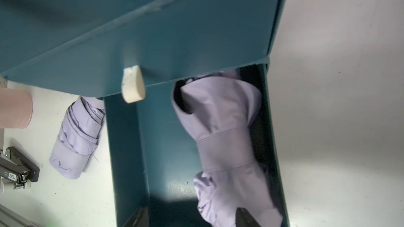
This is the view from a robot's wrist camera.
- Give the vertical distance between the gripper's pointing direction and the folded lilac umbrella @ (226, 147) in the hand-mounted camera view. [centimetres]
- 1.5 cm up
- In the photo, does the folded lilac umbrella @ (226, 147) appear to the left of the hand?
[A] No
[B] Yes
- [A] No
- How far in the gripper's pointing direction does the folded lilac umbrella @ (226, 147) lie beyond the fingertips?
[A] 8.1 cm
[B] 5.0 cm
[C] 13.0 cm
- [B] 5.0 cm
